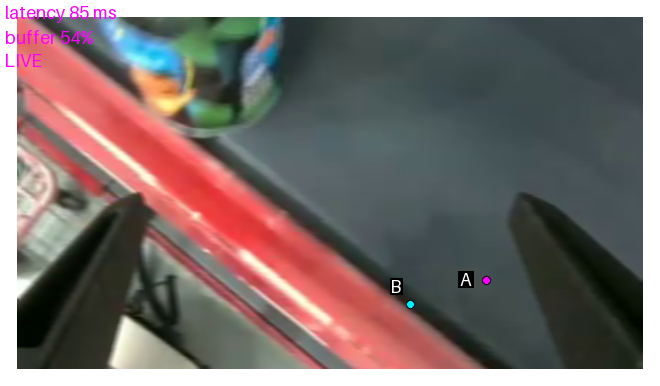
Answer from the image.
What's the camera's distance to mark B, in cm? 19.9 centimetres
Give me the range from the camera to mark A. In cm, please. 20.3 centimetres
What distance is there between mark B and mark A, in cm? 3.4 centimetres
